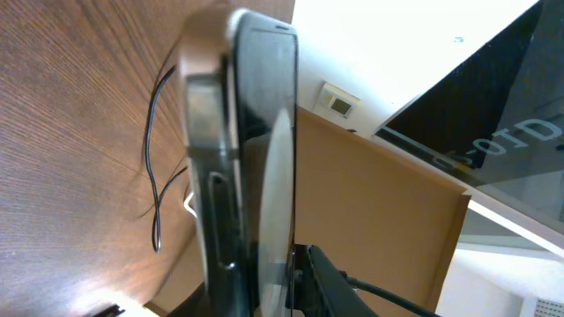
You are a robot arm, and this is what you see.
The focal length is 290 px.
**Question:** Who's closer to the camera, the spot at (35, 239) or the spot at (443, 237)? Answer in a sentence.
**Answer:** The spot at (35, 239) is closer.

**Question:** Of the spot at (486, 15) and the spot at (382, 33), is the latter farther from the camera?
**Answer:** yes

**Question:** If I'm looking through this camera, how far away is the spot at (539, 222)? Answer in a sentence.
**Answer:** The depth is 1108 millimetres.

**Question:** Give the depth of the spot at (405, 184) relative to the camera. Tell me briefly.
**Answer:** 1026 millimetres, roughly.

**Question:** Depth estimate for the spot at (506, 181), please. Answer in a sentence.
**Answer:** The camera is 1011 millimetres from the spot at (506, 181).

